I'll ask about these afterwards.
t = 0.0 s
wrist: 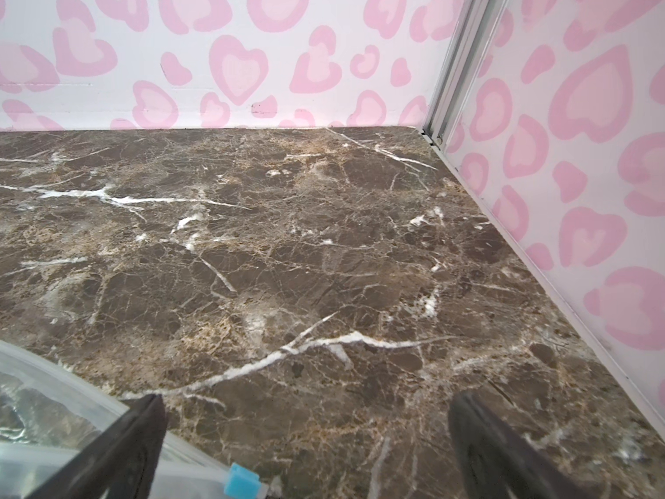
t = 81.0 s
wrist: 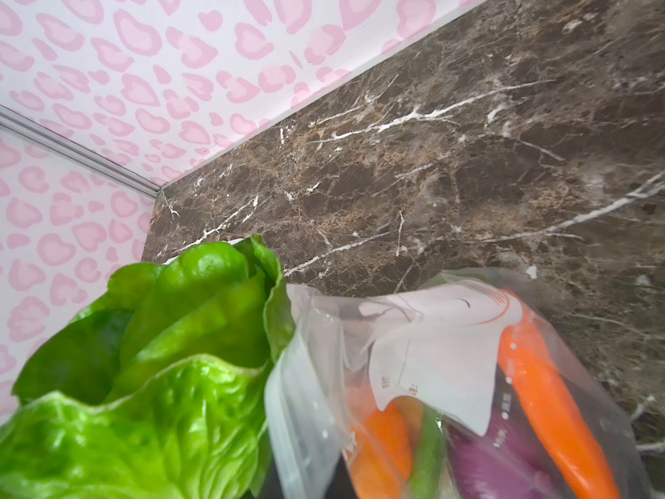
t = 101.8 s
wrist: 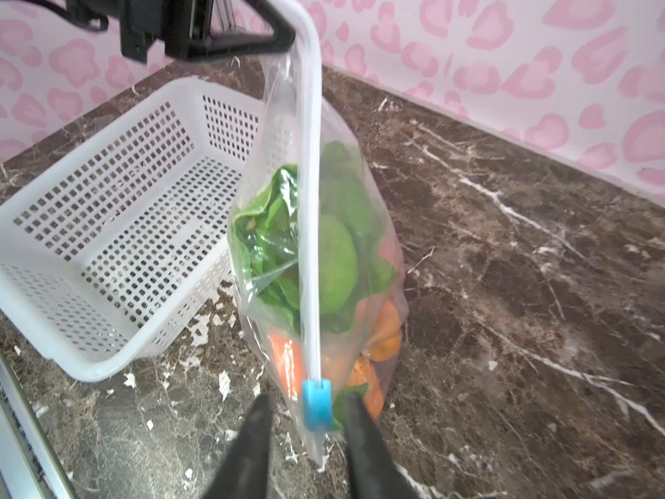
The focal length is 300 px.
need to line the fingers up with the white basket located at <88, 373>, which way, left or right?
left
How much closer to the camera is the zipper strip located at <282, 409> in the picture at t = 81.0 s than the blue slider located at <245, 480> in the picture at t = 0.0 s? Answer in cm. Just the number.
5.8
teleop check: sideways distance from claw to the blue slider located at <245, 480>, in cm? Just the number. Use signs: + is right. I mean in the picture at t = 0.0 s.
-2.7
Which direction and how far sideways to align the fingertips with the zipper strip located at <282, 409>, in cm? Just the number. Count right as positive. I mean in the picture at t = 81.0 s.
-0.5
